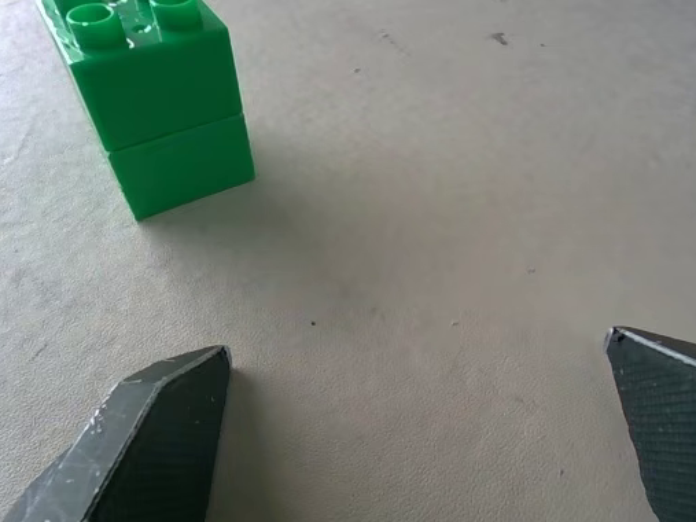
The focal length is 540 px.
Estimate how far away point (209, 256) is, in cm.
12.2
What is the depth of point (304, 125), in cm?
15.3
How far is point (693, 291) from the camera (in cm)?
12.0
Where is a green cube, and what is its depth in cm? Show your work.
Pixel: (158, 100)
Edge pixels: (73, 76), (226, 31)
Size in the image = √((226 − 73)² + (76 − 31)²) = 159 px
True size ≈ 3.0 cm
Distance = focal length × true size / size in the image = 540 × 3.0 / 159 = 10.2 cm
